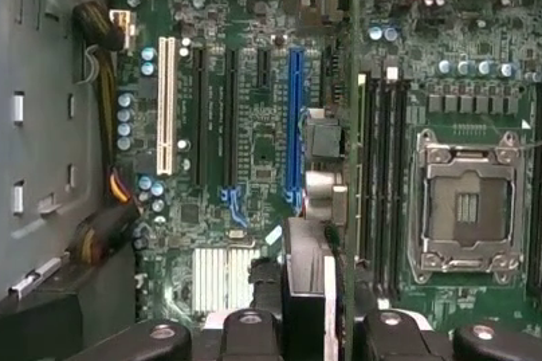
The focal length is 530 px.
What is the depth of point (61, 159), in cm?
27.2
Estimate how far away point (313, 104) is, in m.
0.342
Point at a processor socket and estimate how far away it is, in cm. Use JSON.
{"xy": [466, 220], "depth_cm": 34.7}
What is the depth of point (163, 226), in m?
0.342
